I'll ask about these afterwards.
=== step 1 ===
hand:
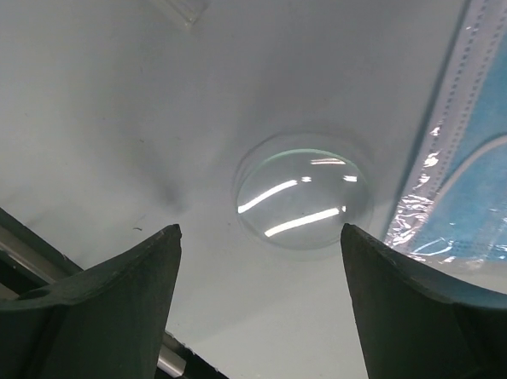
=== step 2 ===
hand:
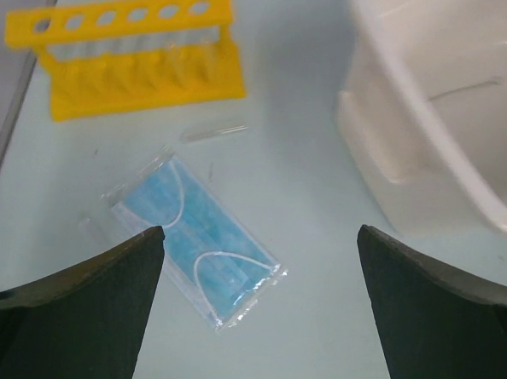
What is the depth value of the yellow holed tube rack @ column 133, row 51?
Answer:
roughly 0.420 m
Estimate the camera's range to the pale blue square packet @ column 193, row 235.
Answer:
roughly 0.368 m
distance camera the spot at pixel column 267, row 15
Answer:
roughly 0.450 m
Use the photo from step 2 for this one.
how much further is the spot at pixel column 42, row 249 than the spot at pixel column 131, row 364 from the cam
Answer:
roughly 0.254 m
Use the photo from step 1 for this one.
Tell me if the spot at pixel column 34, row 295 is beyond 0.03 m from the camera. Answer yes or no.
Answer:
yes
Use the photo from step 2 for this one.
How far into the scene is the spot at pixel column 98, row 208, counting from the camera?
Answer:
roughly 0.379 m
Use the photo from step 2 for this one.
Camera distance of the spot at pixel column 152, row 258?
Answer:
roughly 0.136 m
